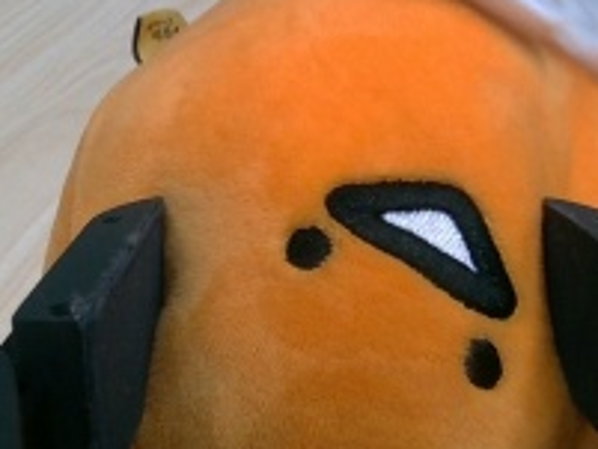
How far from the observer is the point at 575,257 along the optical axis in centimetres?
8.5

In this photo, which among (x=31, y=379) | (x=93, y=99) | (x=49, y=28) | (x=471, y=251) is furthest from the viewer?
(x=49, y=28)

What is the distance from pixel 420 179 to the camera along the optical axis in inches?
3.52

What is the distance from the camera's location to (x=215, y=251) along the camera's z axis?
8.9cm

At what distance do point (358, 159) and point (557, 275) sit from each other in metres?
0.032

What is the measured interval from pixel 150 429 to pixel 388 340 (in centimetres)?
3.4

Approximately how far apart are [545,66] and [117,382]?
0.094 meters

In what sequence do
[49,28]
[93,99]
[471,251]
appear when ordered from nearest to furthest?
[471,251], [93,99], [49,28]

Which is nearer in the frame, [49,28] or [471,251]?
[471,251]

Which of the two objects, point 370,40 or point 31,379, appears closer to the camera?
point 31,379

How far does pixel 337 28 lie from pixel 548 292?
0.160 ft

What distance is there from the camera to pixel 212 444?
84mm

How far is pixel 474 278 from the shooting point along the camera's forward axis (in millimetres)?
87

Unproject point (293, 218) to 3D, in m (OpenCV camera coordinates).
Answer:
(-0.001, -0.001, 0.088)

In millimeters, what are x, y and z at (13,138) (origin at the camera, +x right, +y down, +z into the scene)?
(-97, -29, 218)

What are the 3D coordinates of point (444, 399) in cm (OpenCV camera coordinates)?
(1.9, 2.2, 8.3)

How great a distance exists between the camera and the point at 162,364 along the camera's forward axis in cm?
8.7

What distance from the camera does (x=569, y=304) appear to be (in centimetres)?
8.7

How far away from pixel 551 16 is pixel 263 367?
8.5 cm

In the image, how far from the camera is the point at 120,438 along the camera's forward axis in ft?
0.247

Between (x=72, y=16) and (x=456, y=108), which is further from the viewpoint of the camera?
(x=72, y=16)

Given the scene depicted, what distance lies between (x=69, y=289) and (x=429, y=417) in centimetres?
4.7

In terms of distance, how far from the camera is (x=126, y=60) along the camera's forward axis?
24.7 centimetres
